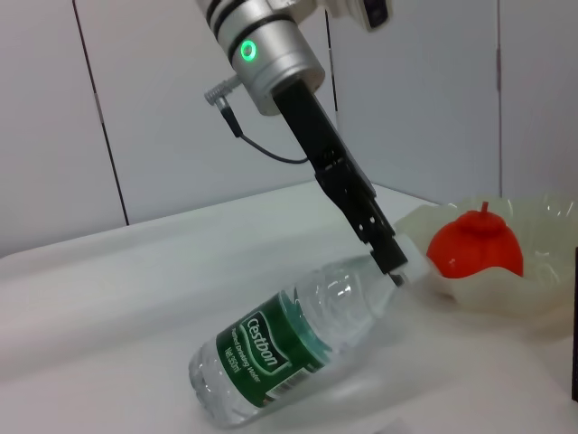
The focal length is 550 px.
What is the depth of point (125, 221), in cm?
92.4
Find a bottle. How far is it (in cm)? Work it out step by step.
Position in the image: (316, 320)
Edge pixels: (200, 400), (417, 250)
Apparent size = √((417 − 200)² + (400 − 250)²) = 264 px
Physical size ≈ 18.7 cm
Depth = focal length × physical size ÷ apparent size = 550 × 18.7 ÷ 264 = 39.0 cm
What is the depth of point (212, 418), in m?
0.40
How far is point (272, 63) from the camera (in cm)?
36.2
